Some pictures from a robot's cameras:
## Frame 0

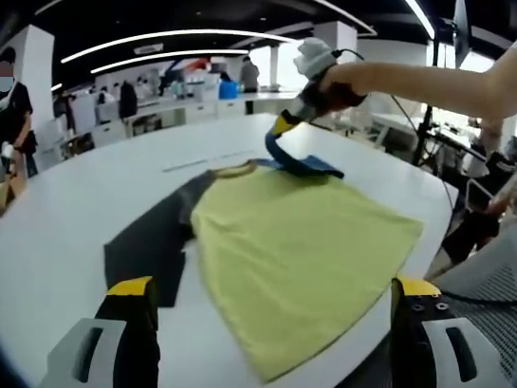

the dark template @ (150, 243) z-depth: 277 millimeters.
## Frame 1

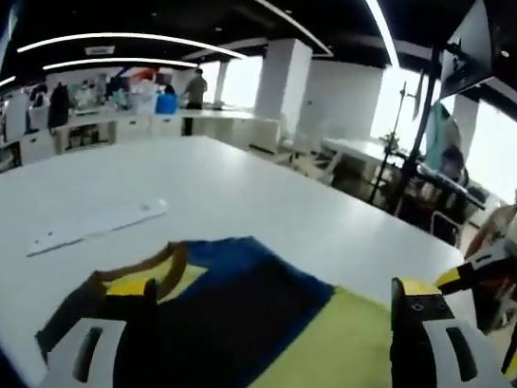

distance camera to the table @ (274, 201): 443 millimeters.
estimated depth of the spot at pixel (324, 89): 4147 millimeters.
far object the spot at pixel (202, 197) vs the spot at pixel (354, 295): The spot at pixel (202, 197).
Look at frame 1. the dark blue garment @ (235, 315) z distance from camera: 179 millimeters.
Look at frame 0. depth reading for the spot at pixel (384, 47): 3176 millimeters.
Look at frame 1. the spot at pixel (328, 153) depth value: 2137 millimeters.
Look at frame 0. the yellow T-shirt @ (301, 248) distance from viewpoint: 273 millimeters.
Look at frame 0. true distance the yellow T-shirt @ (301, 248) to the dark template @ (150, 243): 232 millimeters.
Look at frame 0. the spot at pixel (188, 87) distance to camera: 4529 millimeters.
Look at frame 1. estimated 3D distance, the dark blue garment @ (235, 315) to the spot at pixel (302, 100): 5078 millimeters.
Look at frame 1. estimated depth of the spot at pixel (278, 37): 3463 millimeters.
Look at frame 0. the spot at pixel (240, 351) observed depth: 152 millimeters.
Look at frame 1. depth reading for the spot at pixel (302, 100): 4497 millimeters.
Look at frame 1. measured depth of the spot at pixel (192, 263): 235 millimeters.
